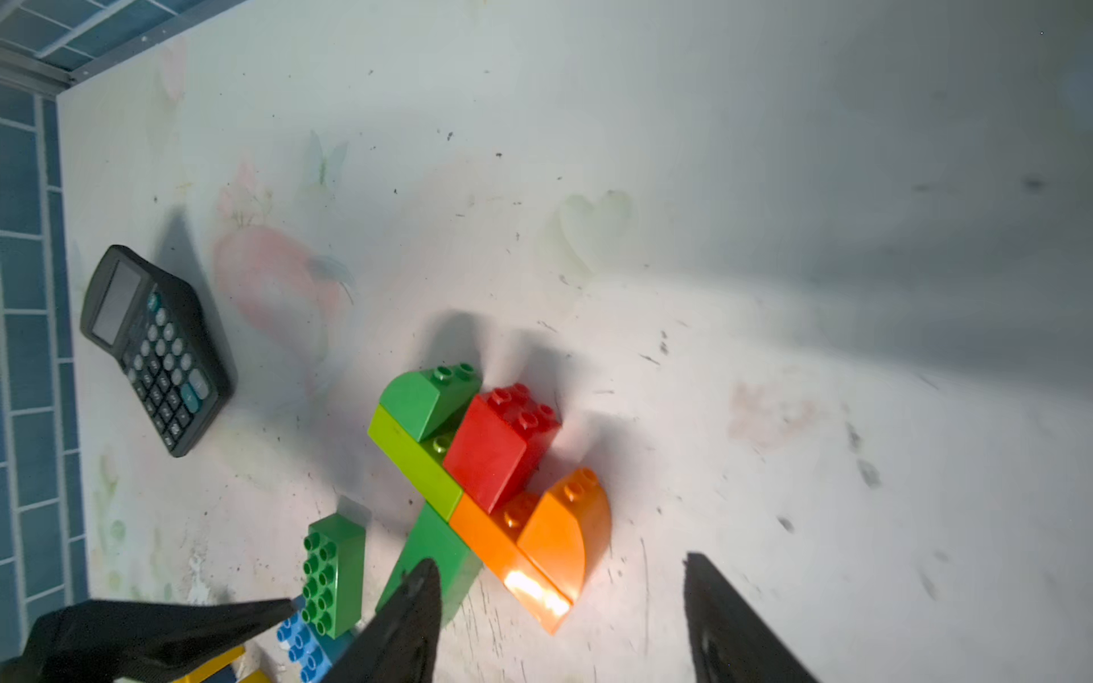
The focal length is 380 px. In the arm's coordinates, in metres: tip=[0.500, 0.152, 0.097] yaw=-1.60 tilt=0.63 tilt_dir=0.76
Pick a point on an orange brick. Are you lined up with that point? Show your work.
Orange brick: at (487, 534)
Where the gripper would land if lowered vertically: (642, 470)
Offset right in the picture ~ -0.058 m
Offset up in the picture ~ -0.026 m
Picture right, in the arm's axes = (cos(yaw), sin(yaw)) = (cos(-1.60), sin(-1.60)) = (-0.029, -1.000)
Picture up, in the arm's axes = (-sin(yaw), cos(yaw)) = (1.000, -0.029)
Move = offset right * picture right + offset up * picture up = -0.058 * (-0.029, -1.000) + (-0.026) * (1.000, -0.029) = (-0.024, 0.059) m
Target = tip + move = (0.500, 0.152) + (-0.024, 0.059) = (0.476, 0.211) m
Length of the move = sqrt((-0.024)**2 + 0.059**2) = 0.064 m
Lined up (within 0.02 m)? 0.064 >= 0.02, so no
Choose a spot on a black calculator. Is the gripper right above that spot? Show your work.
Black calculator: at (142, 319)
Where the gripper would land if lowered vertically: (642, 470)
Offset right in the picture ~ -0.438 m
Offset up in the picture ~ 0.067 m
Picture right, in the arm's axes = (cos(yaw), sin(yaw)) = (cos(-1.60), sin(-1.60)) = (-0.029, -1.000)
Picture up, in the arm's axes = (-sin(yaw), cos(yaw)) = (1.000, -0.029)
Move = offset right * picture right + offset up * picture up = -0.438 * (-0.029, -1.000) + 0.067 * (1.000, -0.029) = (0.080, 0.436) m
Target = tip + move = (0.500, 0.152) + (0.080, 0.436) = (0.580, 0.588) m
Length of the move = sqrt(0.080**2 + 0.436**2) = 0.443 m
Lined up (within 0.02 m)? 0.443 >= 0.02, so no
